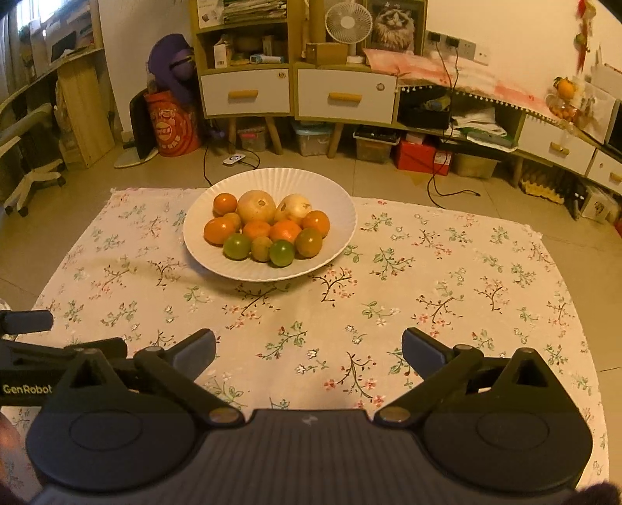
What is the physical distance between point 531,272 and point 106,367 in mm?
454

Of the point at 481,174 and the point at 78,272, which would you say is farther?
the point at 481,174

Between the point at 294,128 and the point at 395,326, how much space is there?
1046mm

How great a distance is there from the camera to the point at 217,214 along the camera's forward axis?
1.198 feet

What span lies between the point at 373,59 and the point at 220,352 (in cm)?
106.1

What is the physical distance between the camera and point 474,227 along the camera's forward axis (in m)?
0.383

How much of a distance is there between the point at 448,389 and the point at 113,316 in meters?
0.348

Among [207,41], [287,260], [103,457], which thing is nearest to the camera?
[103,457]

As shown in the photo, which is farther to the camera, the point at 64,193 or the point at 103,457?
the point at 64,193

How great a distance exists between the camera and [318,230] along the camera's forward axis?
1.046 feet

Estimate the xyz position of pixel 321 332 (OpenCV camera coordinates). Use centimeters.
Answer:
(1.2, 6.6, 27.2)

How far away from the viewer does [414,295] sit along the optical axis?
301 mm

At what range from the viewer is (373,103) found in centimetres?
93.1

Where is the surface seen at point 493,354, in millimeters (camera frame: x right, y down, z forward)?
(193, 94, 246)

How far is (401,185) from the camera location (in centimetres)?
103.8

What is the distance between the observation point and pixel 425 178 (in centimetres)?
106.8

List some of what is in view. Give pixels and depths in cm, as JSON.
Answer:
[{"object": "fruits", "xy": [265, 228], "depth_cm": 33.1}, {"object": "desk", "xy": [447, 272], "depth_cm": 32.2}, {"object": "white ribbed plate", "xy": [342, 202], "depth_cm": 36.1}]

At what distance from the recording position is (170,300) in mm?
304
